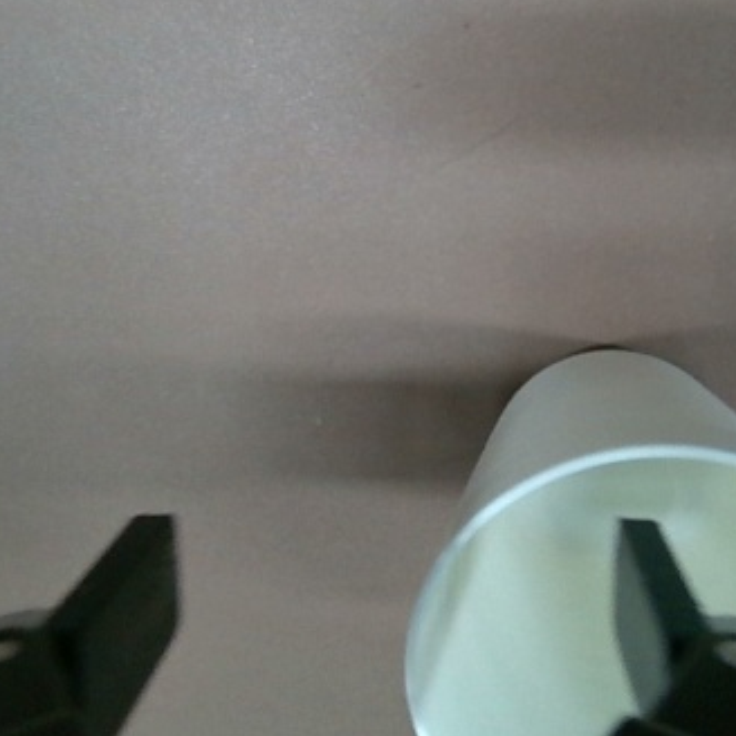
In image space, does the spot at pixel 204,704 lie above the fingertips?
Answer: no
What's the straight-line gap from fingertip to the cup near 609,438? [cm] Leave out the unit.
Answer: 5.6
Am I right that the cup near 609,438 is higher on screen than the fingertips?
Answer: yes
